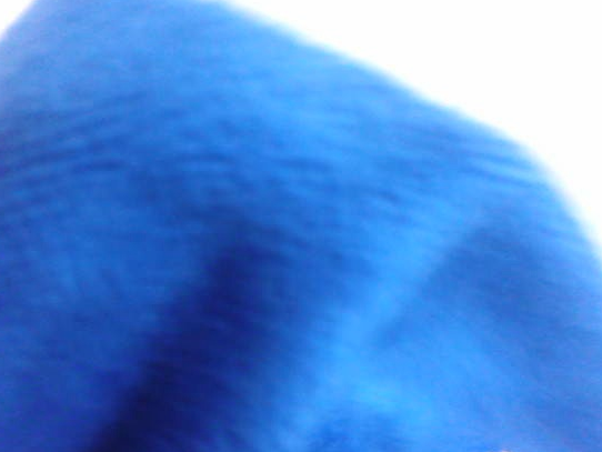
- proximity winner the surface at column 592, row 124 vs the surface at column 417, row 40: The surface at column 417, row 40
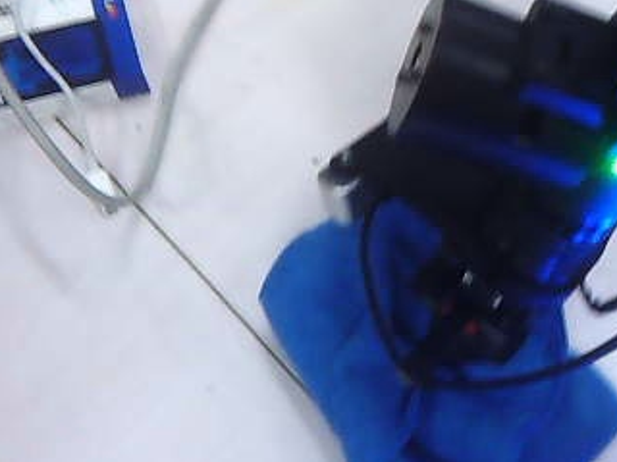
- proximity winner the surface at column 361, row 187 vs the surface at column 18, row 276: The surface at column 361, row 187
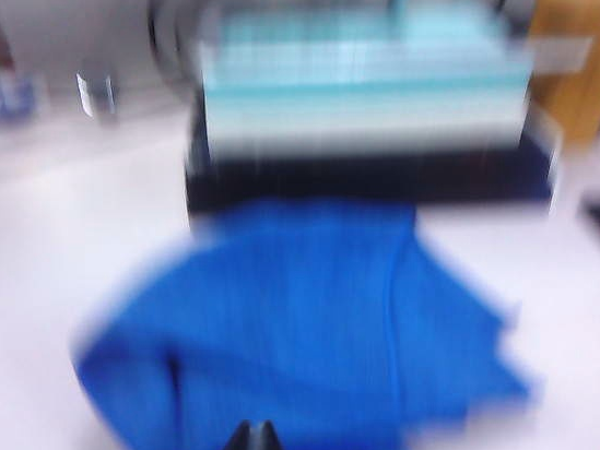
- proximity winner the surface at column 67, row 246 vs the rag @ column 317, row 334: The rag @ column 317, row 334
